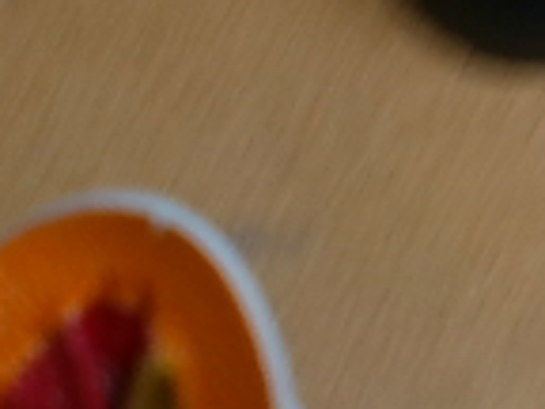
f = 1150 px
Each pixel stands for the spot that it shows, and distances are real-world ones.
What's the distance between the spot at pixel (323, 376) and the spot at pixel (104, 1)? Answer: 174 millimeters
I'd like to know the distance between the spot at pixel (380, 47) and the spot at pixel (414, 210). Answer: 73 millimeters
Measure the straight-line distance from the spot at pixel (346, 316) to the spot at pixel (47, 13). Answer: 166 millimeters
